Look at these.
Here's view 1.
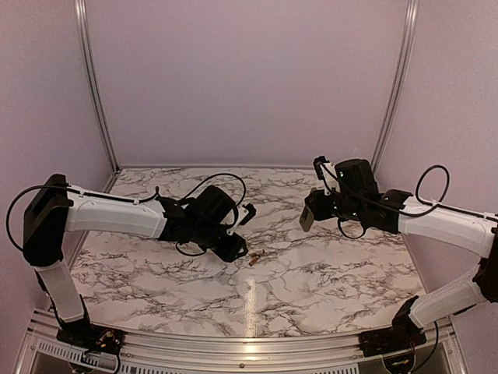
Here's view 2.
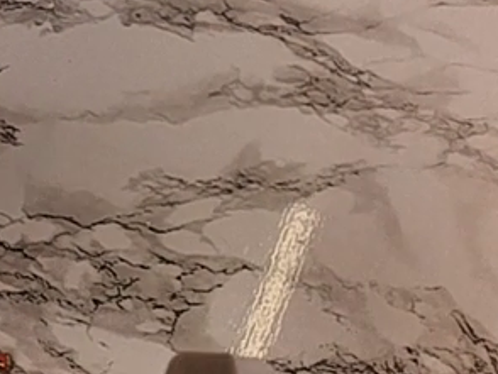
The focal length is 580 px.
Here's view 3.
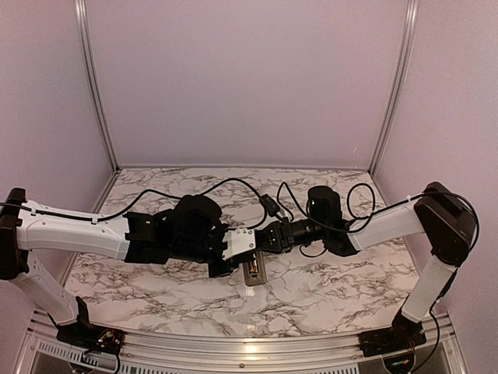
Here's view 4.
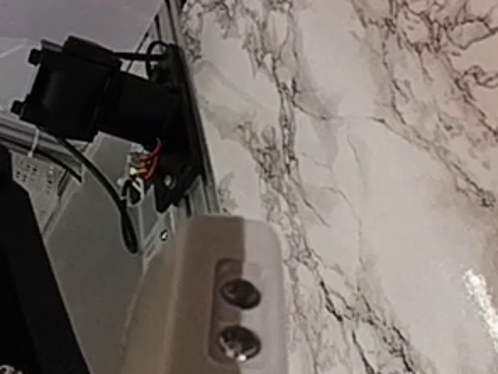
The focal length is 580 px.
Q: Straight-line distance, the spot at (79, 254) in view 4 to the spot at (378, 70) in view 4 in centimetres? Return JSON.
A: {"result_cm": 52.0}
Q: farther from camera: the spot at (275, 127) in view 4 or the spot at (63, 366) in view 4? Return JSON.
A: {"result": "spot at (275, 127) in view 4"}
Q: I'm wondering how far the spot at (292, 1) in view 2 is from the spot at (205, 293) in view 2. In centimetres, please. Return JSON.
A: {"result_cm": 18.7}
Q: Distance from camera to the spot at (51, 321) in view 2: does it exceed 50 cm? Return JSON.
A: {"result": false}
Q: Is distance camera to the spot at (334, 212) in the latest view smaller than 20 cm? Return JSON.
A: {"result": false}
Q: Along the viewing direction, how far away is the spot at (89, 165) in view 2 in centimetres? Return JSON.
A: {"result_cm": 31.2}
